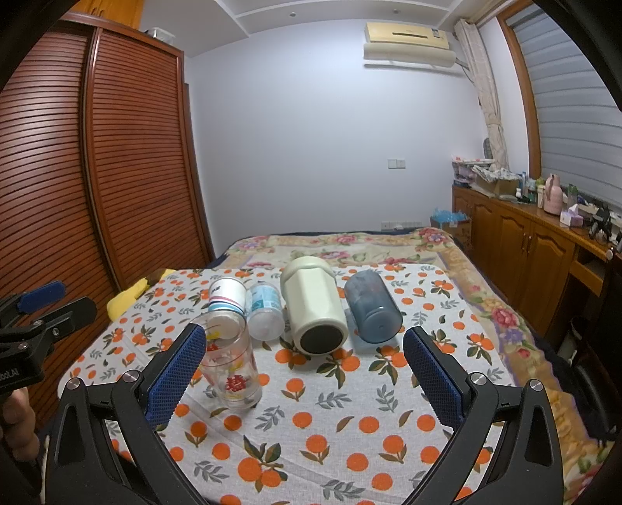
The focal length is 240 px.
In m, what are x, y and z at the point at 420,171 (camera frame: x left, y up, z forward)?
(-1.110, 0.827, 2.002)

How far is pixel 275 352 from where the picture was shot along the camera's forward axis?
0.310 m

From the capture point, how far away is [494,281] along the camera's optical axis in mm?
1346

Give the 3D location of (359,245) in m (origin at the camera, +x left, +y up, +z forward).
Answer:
(-0.318, 0.071, 1.362)

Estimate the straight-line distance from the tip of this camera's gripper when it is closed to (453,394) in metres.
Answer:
0.087

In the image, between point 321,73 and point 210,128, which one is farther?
point 210,128

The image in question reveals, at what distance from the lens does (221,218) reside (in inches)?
96.21

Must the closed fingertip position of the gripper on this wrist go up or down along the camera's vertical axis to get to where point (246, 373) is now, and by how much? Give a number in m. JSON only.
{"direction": "down", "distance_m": 0.077}

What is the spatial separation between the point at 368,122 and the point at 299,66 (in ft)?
2.848

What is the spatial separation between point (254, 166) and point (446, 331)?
2.248m

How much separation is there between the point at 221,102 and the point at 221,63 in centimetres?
48.3

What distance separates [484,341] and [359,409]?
0.210 m

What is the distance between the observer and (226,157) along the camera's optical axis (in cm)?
217.6

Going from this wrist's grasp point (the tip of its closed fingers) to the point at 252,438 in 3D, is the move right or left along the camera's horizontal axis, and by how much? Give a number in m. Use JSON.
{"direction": "left", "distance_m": 0.055}

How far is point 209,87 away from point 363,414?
108.50 inches

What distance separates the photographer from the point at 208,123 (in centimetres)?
204.1

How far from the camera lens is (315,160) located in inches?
82.89

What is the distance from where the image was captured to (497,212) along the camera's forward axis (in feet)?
4.149

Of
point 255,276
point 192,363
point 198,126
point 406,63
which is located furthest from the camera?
point 198,126

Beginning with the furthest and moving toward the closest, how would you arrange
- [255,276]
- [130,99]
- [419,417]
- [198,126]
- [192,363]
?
1. [198,126]
2. [130,99]
3. [255,276]
4. [419,417]
5. [192,363]

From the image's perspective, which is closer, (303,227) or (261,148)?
(261,148)

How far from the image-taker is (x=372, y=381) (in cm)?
24.7

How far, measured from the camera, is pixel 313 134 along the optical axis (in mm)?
2004

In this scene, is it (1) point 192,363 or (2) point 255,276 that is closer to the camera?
(1) point 192,363

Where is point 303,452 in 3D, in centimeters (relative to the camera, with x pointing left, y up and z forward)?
(0.1, -18.7, 17.3)

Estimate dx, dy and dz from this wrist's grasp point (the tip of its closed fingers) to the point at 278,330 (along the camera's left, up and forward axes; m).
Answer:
(0.039, -0.067, 0.200)

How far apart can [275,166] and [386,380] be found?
2206 mm
